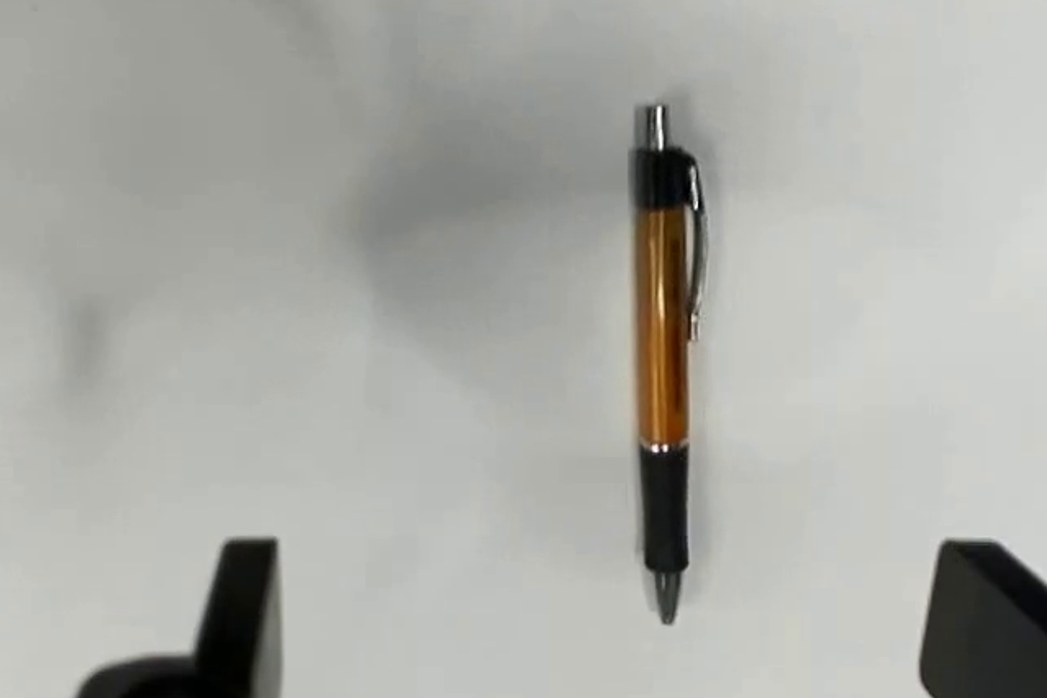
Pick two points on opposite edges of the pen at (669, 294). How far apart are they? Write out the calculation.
True size ≈ 13.7 cm
Opposite edges: (666, 105), (676, 608)
Size in the image = sqrt((676 - 666)^2 + (608 - 105)^2) = 503 px
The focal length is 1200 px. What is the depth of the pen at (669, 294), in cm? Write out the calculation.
Distance from the camera = focal length * true size / size in the image = 1200 * 13.7 / 503 = 32.7 cm
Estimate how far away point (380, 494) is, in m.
0.333
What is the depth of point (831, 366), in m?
0.330
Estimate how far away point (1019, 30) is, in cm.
30.2
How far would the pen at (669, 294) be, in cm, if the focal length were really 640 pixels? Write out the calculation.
Distance from the camera = focal length * true size / size in the image = 640 * 13.7 / 503 = 17.4 cm
